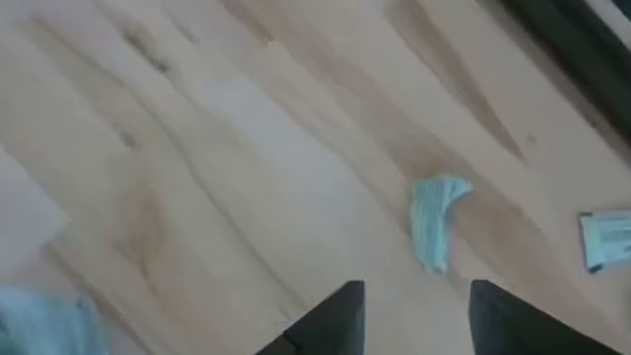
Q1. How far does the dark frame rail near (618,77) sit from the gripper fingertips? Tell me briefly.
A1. The gap is 170 millimeters.

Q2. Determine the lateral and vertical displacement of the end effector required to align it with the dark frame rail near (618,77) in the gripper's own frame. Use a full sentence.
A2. It's 105 millimeters right and 47 millimeters up in the gripper's frame.

